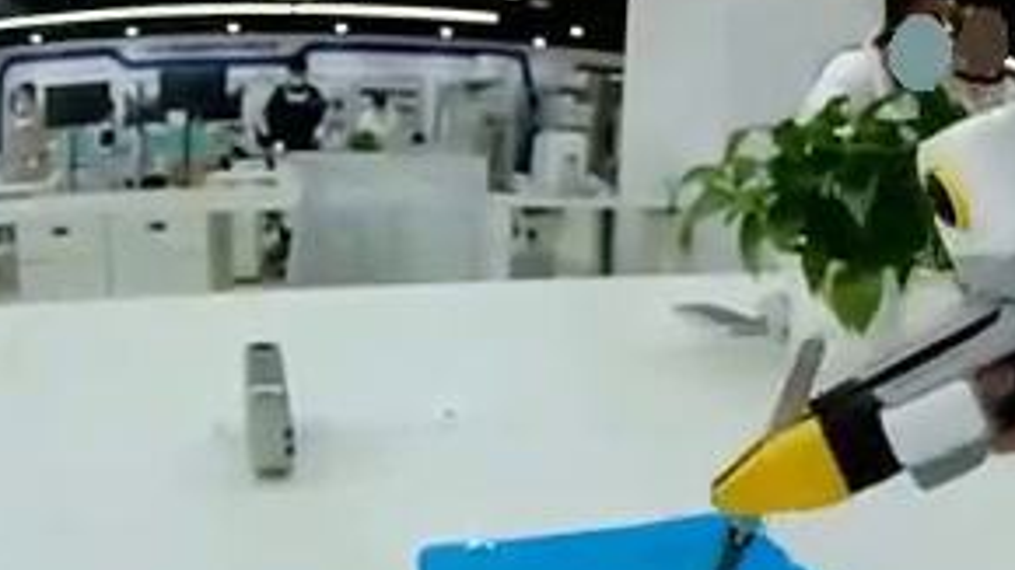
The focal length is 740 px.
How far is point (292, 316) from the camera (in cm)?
94.2
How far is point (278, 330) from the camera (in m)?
0.867
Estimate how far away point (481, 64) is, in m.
4.912
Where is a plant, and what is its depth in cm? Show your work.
Pixel: (827, 190)
Edges: (814, 116), (836, 318)
Apparent span = √((836 - 814)² + (318 - 116)²) = 203 px
Real span ≈ 21.7 cm
Distance from the camera = focal length × real span / apparent span = 740 × 21.7 / 203 = 79.1 cm
